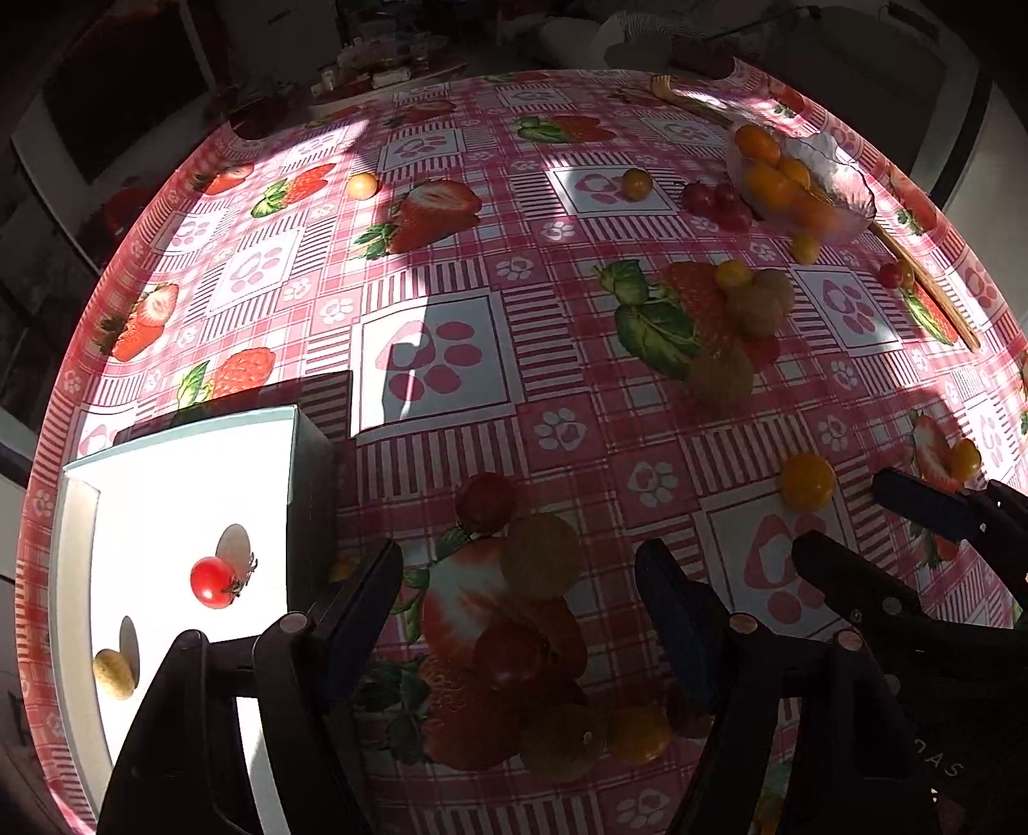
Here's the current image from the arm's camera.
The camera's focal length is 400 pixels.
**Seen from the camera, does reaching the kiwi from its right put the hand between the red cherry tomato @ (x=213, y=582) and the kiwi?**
no

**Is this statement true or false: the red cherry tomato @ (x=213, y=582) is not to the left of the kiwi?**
false

